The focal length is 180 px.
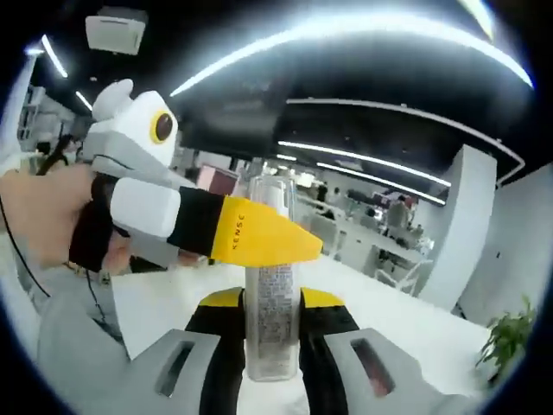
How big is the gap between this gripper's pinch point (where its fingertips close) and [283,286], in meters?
0.042

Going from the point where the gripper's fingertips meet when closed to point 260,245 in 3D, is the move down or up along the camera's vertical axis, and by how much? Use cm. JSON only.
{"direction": "up", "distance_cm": 4.0}

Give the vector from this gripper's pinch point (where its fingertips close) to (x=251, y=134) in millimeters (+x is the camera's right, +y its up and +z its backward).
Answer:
(-80, 286, -407)

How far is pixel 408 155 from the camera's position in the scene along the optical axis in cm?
326.1

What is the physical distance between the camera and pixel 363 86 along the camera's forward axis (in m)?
2.012

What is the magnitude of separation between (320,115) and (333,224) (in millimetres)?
2616

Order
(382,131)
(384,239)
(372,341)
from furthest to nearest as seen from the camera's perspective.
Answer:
(382,131)
(384,239)
(372,341)

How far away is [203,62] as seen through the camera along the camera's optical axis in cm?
185.5

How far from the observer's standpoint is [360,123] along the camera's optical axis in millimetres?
3138

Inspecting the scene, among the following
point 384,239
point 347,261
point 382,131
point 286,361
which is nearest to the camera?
point 286,361

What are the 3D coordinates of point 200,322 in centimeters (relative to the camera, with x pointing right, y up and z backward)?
(-3.3, -5.1, -6.7)

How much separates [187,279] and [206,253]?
0.597 m

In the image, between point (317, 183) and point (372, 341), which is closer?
point (372, 341)

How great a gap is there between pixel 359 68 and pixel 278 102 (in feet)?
7.454

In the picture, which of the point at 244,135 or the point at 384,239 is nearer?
the point at 244,135

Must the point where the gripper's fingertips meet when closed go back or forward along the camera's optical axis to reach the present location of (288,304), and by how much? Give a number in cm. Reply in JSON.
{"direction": "back", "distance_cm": 4.1}

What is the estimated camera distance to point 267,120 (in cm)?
50.1

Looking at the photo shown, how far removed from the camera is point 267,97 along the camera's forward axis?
0.511 m

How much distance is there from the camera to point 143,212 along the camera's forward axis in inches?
2.41

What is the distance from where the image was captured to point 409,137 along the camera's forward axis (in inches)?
108.72

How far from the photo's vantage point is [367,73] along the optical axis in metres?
1.730

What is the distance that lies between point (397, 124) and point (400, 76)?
1.368 metres

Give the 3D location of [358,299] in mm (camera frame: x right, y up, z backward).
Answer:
(389, -416, -701)

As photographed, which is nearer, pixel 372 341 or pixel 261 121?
pixel 372 341

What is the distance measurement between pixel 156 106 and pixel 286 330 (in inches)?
6.72

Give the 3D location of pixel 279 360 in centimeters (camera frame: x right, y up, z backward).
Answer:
(0.3, -8.5, -7.6)

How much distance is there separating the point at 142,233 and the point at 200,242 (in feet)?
0.085
